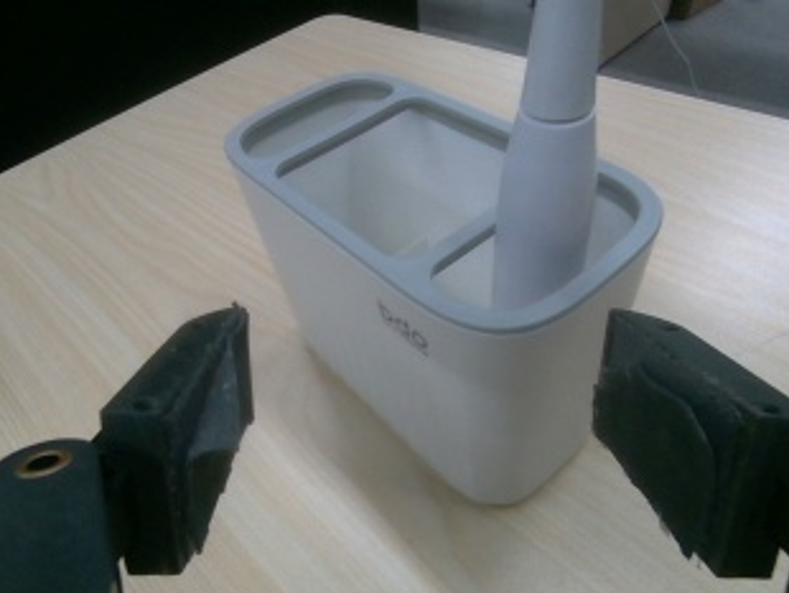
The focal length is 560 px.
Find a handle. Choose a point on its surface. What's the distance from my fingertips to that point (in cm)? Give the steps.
Where the fingertips would meet: pixel (417, 337), depth ≈ 11.2 cm
Handle: pixel (551, 164), depth ≈ 12.0 cm
Ahead = object depth − fingertip depth = 12.0 − 11.2 = 0.8 cm
Right of the fingertips ≈ 3.0 cm
Down from the fingertips ≈ -3.7 cm
Total distance = √(ahead² + right² + down²) = √(0.8² + 3.0² + (-3.7)²) = 4.8 cm
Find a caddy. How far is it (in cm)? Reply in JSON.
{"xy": [433, 332], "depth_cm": 14.1}
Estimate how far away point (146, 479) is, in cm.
6.7
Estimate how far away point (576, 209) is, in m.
0.128
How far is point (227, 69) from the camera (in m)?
0.527
